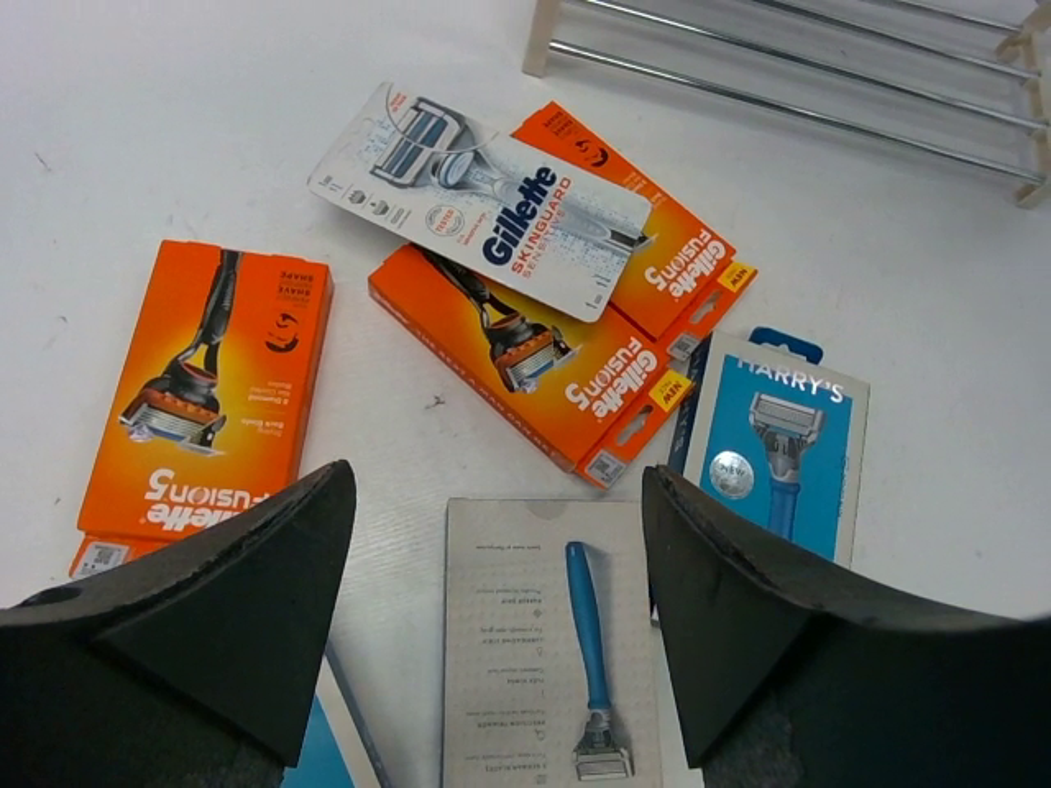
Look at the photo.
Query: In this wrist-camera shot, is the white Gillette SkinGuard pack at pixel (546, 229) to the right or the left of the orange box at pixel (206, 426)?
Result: right
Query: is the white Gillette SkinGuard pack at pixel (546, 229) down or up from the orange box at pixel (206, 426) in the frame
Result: up
